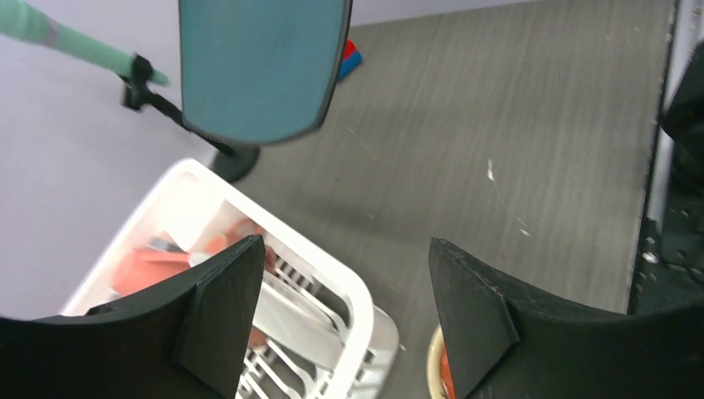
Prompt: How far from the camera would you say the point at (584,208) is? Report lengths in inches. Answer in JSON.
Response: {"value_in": 14.7}

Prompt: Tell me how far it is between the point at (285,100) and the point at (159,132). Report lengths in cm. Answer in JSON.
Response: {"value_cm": 56.6}

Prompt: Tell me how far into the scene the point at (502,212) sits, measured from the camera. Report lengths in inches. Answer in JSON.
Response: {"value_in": 16.2}

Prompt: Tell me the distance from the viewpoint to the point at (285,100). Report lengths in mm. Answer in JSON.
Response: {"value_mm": 215}

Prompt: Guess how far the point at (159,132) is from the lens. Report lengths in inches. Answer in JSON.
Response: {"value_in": 26.5}

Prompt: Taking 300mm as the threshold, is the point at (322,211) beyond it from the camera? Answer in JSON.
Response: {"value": true}

